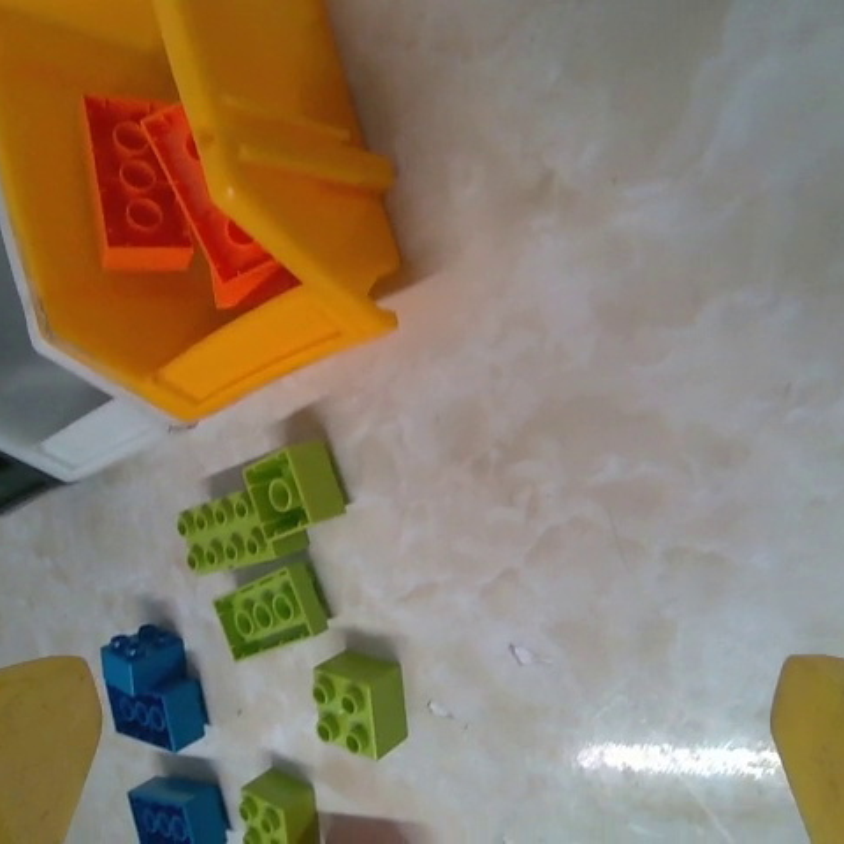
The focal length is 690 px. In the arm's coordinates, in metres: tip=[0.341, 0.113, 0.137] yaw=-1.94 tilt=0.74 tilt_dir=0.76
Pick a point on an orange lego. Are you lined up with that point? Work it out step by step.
Orange lego: pixel (145, 236)
Where the gripper would land, going straight down: (724, 501)
Gap right in the picture ≈ -0.195 m
Gap up in the picture ≈ 0.081 m
Picture right, in the arm's axes = (cos(yaw), sin(yaw)) = (cos(-1.94), sin(-1.94)) = (-0.361, -0.933)
Picture up, in the arm's axes = (-sin(yaw), cos(yaw)) = (0.933, -0.361)
Move = gap right × picture right + gap up × picture up = -0.195 × (-0.361, -0.933) + 0.081 × (0.933, -0.361) = (0.146, 0.153) m
Goal = tip + move = (0.341, 0.113) + (0.146, 0.153) = (0.487, 0.266) m
Distance to move = √(0.146² + 0.153²) = 0.211 m
Lined up (within 0.02 m)? 0.211 ≥ 0.02, so no
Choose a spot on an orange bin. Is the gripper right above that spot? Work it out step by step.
Orange bin: pixel (254, 69)
Where the gripper would land, going straight down: (724, 501)
Gap right in the picture ≈ -0.124 m
Gap up in the picture ≈ 0.123 m
Picture right, in the arm's axes = (cos(yaw), sin(yaw)) = (cos(-1.94), sin(-1.94)) = (-0.361, -0.933)
Picture up, in the arm's axes = (-sin(yaw), cos(yaw)) = (0.933, -0.361)
Move = gap right × picture right + gap up × picture up = -0.124 × (-0.361, -0.933) + 0.123 × (0.933, -0.361) = (0.160, 0.071) m
Goal = tip + move = (0.341, 0.113) + (0.160, 0.071) = (0.501, 0.184) m
Distance to move = √(0.160² + 0.071²) = 0.175 m
Lined up (within 0.02 m)? 0.175 ≥ 0.02, so no
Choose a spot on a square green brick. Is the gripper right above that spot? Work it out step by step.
Square green brick: pixel (359, 695)
Where the gripper would land, going straight down: (724, 501)
Gap right in the picture ≈ -0.123 m
Gap up in the picture ≈ -0.093 m
Picture right, in the arm's axes = (cos(yaw), sin(yaw)) = (cos(-1.94), sin(-1.94)) = (-0.361, -0.933)
Picture up, in the arm's axes = (-sin(yaw), cos(yaw)) = (0.933, -0.361)
Move = gap right × picture right + gap up × picture up = -0.123 × (-0.361, -0.933) + (-0.093) × (0.933, -0.361) = (-0.042, 0.148) m
Goal = tip + move = (0.341, 0.113) + (-0.042, 0.148) = (0.299, 0.261) m
Distance to move = √((-0.042)² + 0.148²) = 0.154 m
Lined up (within 0.02 m)? 0.154 ≥ 0.02, so no
